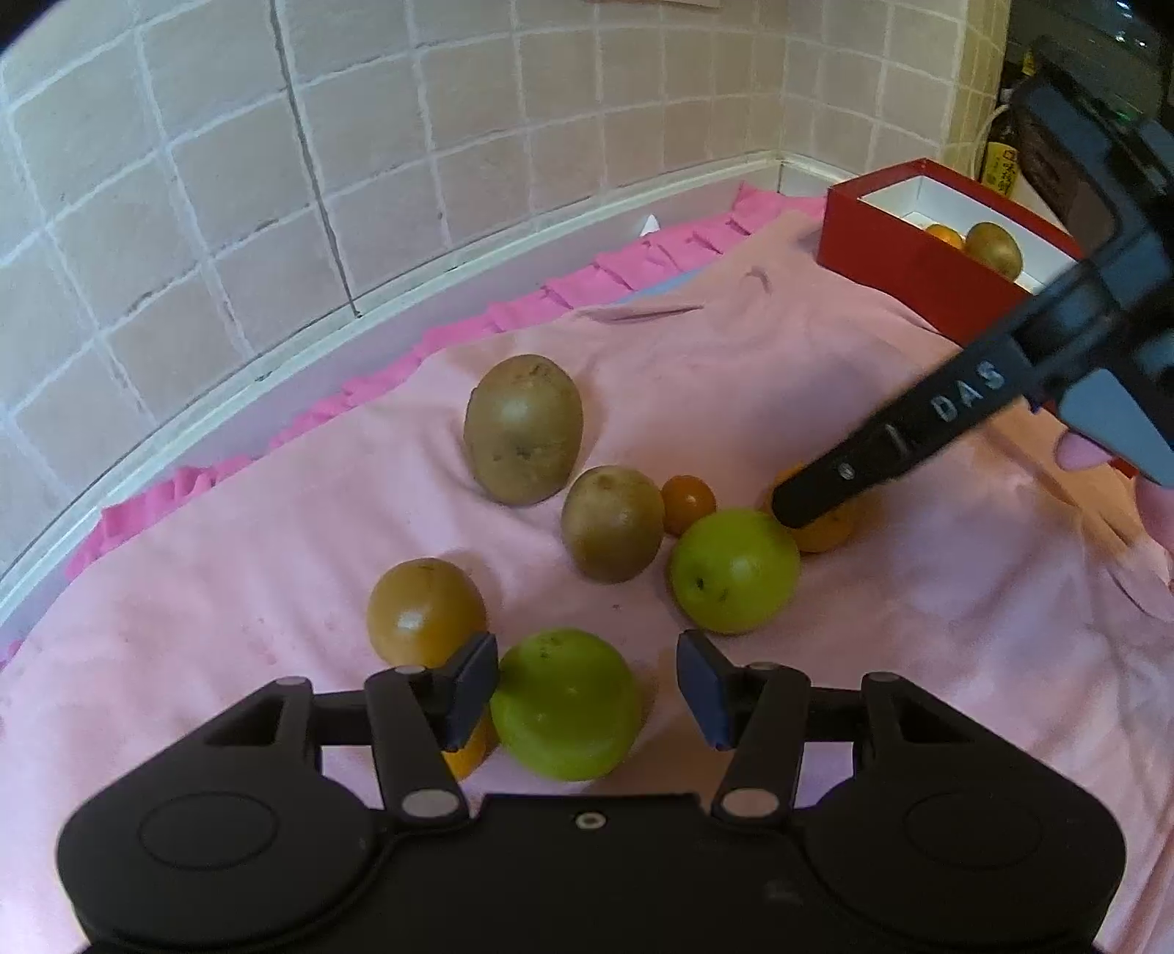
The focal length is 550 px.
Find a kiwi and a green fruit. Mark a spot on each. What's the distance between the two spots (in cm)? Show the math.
Kiwi: pixel (523, 415), depth ≈ 20.8 cm
Green fruit: pixel (564, 707), depth ≈ 14.6 cm
Offset across the image ≈ 9.3 cm
Depth offset = 20.8 − 14.6 = 6.2 cm
Distance = √(offset across the image² + depth offset²) = √(9.3² + 6.2²) = 11.2 cm
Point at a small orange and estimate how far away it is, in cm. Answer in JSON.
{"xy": [687, 494], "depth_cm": 22.3}
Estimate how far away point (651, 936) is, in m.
0.040
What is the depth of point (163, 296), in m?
0.212
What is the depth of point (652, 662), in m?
0.197
